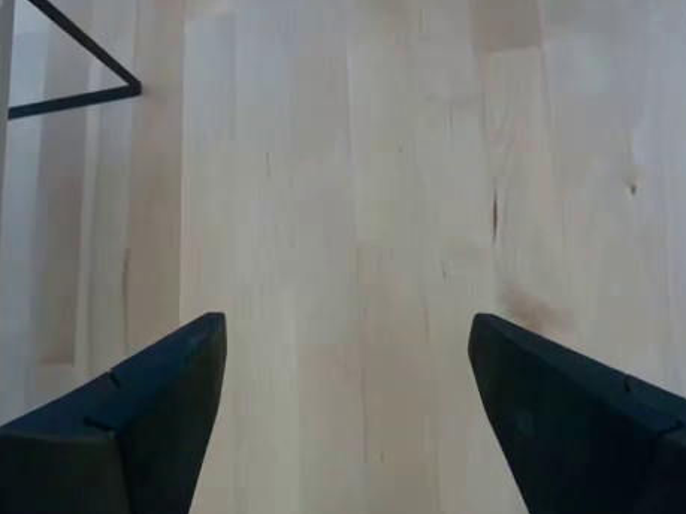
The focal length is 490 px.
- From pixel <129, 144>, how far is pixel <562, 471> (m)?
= 0.411
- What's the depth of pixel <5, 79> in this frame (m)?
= 0.258
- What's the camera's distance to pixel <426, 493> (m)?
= 0.321
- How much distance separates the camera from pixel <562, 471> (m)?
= 0.078
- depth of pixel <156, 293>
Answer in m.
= 0.373
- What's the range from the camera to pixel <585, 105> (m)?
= 0.355
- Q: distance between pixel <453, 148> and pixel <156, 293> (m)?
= 0.253
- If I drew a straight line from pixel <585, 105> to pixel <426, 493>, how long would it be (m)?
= 0.289
